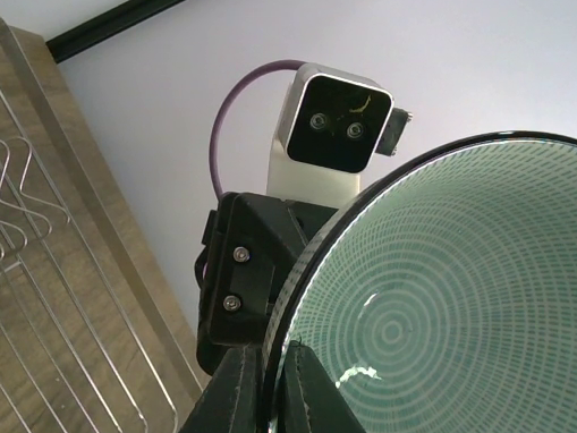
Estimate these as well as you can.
Input: How far does the camera sit from the spot at x=220, y=247? A rough figure will do. Use a full sentence.
Output: Measured from the camera, the spot at x=220, y=247 is 0.19 m away.
Input: Is it the case that the spot at x=162, y=22 is closer to the camera than the spot at x=448, y=364?
Output: Nope.
Input: what depth is the spot at x=108, y=383 at
A rough figure will do. Use a full sentence.
Output: The scene depth at the spot at x=108, y=383 is 0.47 m.
Input: In this photo, does the spot at x=65, y=222 lie less than 0.3 m from the point the shot was taken from?
Output: Nope.
Input: the spot at x=550, y=52 vs the spot at x=435, y=402, which is further away
Use a full sentence.
Output: In terms of distance to the camera, between the spot at x=550, y=52 and the spot at x=435, y=402 the larger belongs to the spot at x=550, y=52.
Input: Find the real distance, not the image one, between the spot at x=435, y=402 and the spot at x=220, y=247. A rough figure will do. Use a full sentence.
Output: The 3D distance between the spot at x=435, y=402 and the spot at x=220, y=247 comes to 0.10 m.
Input: Please estimate how far the spot at x=448, y=364 lies from the spot at x=550, y=52. A rough figure will do. Use a full sentence.
Output: The direct distance between the spot at x=448, y=364 and the spot at x=550, y=52 works out to 0.78 m.
